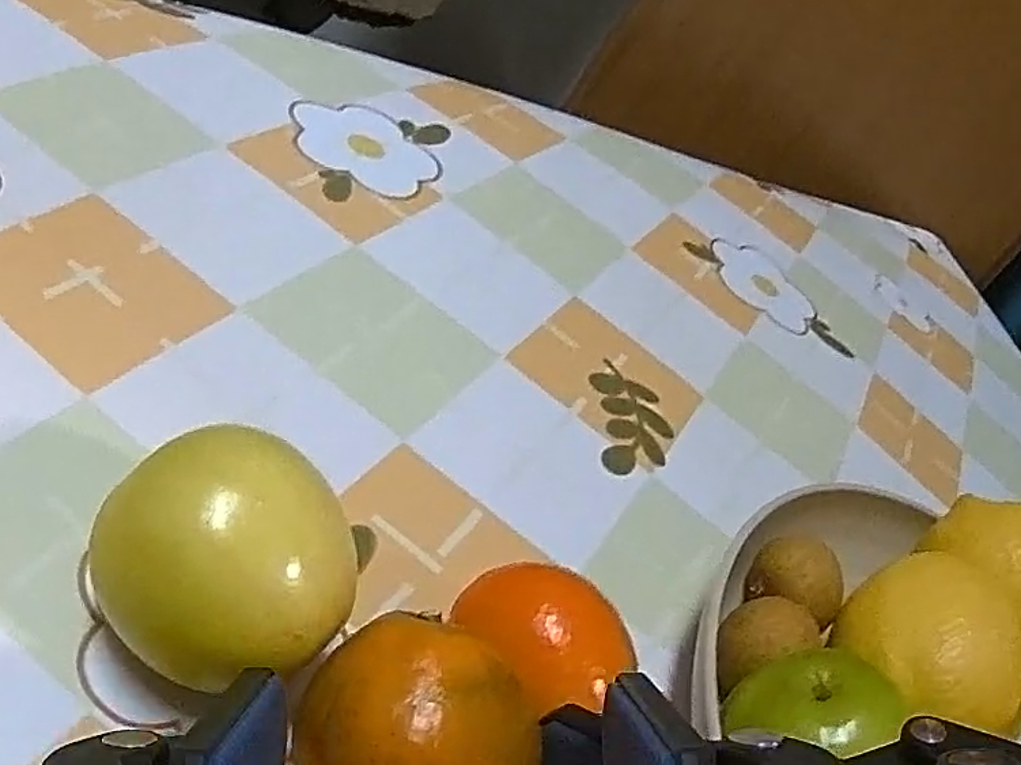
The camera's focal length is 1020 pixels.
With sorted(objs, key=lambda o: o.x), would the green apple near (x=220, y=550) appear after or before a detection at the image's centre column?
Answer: before
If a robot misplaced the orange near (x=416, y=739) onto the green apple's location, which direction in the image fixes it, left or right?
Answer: right
